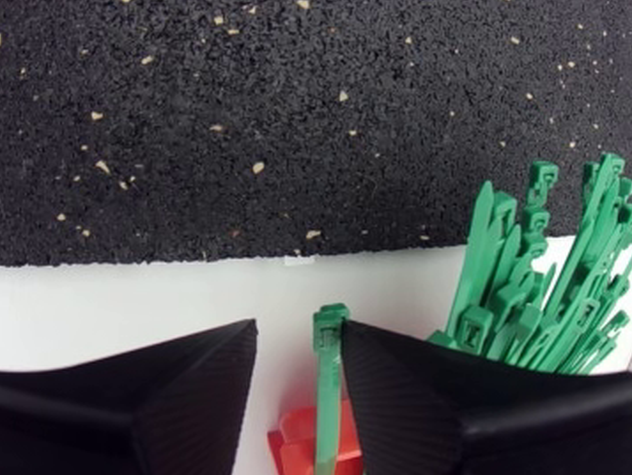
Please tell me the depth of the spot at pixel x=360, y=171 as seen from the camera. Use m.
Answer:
0.17 metres
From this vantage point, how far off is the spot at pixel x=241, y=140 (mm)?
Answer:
156 millimetres
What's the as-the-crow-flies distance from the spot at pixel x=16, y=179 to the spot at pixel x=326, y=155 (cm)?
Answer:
13 centimetres
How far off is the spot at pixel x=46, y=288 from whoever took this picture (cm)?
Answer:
16 centimetres
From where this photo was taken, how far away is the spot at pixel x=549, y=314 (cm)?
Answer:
12 centimetres
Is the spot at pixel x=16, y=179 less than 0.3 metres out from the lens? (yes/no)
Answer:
Yes
